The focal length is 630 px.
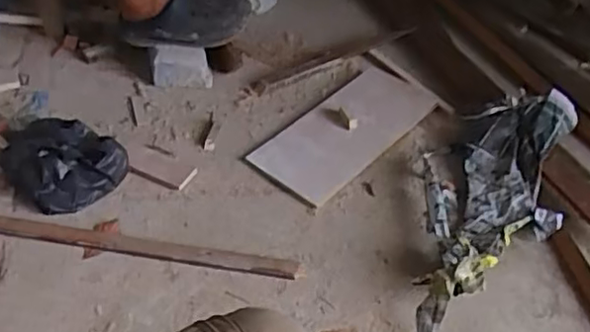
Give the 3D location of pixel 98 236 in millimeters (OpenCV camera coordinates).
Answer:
(-318, 115, 1015)

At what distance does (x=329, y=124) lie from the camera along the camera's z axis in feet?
4.097

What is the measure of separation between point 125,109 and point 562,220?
856mm

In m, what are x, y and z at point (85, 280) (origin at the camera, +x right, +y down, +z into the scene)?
(-0.322, 0.176, 0.962)

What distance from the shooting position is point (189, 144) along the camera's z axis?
1193 millimetres

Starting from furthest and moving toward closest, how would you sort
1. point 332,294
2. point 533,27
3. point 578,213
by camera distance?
point 533,27 > point 578,213 > point 332,294

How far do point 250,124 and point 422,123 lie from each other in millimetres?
350

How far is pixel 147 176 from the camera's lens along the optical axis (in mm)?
1115

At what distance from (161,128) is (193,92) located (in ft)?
0.424

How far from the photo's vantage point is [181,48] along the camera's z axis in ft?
4.238

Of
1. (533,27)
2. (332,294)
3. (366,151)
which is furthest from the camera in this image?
(533,27)

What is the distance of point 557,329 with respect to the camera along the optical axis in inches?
37.99

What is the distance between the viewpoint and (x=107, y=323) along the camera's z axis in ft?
2.974

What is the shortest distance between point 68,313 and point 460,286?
579 mm

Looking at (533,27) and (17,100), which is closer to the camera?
(17,100)

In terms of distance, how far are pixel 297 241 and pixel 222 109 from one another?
0.379 m

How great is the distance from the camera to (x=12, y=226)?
1.004m

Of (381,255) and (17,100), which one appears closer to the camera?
(381,255)

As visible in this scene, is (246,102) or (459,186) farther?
(246,102)

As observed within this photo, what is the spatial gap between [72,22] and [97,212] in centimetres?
60.0

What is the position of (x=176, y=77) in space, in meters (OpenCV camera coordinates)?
(-0.245, -0.184, 1.298)

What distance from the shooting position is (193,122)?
126.0 cm

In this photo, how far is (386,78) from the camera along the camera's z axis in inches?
53.45
